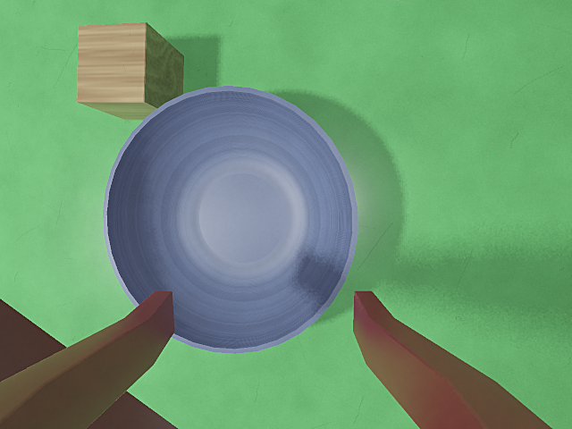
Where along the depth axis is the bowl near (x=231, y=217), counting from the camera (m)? 0.231 meters
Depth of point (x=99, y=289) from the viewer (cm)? 25.7 centimeters
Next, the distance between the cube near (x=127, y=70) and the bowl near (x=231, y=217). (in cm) 11.2 centimeters
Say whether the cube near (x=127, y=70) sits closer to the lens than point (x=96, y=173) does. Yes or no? Yes
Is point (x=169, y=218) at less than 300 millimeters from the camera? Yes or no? Yes
